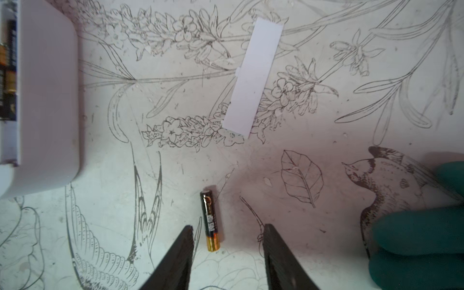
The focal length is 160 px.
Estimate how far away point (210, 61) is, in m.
0.143
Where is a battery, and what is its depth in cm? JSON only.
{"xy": [211, 221], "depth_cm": 12.9}
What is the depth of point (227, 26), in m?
0.144
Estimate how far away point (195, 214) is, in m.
0.138
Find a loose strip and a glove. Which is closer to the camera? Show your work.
Loose strip: pixel (253, 78), depth ≈ 14.0 cm
Glove: pixel (414, 238), depth ≈ 11.7 cm
Depths: 11.7 < 14.0
Closer to the camera: glove
